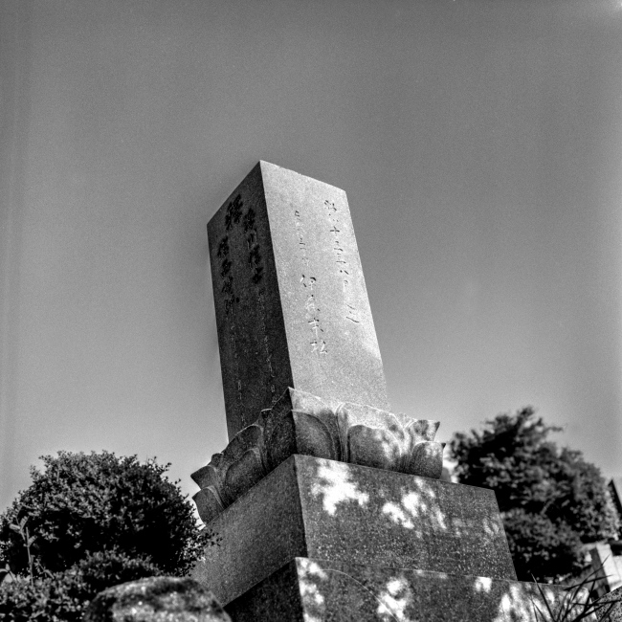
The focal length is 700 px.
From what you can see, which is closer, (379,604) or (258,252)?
(379,604)

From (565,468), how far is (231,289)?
14.5m

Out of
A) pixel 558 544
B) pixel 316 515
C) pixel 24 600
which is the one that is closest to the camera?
pixel 24 600

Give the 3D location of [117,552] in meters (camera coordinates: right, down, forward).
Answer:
(-0.89, 1.11, 3.22)

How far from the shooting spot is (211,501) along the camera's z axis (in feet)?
14.1

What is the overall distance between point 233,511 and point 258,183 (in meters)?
2.59

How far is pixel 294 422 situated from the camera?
3895 millimetres

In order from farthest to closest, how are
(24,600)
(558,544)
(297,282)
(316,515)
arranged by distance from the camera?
(558,544), (297,282), (316,515), (24,600)

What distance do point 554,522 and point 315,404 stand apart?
14363 millimetres

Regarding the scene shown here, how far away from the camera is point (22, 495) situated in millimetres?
3504

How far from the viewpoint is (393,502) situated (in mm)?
3861

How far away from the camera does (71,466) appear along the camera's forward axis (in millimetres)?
3539

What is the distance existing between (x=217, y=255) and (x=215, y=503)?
2.26 metres

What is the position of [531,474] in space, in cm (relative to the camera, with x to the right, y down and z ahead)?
(520, 385, 1652)

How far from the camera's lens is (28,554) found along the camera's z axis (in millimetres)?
3203

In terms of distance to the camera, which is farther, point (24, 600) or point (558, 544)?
point (558, 544)

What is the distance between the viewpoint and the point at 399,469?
163 inches

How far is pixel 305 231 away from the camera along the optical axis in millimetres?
5320

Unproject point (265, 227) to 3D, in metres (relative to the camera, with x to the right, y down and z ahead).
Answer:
(-0.34, -0.62, 5.20)

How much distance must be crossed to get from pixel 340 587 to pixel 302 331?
1835 mm

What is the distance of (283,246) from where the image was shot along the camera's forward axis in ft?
16.7

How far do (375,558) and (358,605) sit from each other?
15.1 inches

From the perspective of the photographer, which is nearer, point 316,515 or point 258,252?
point 316,515
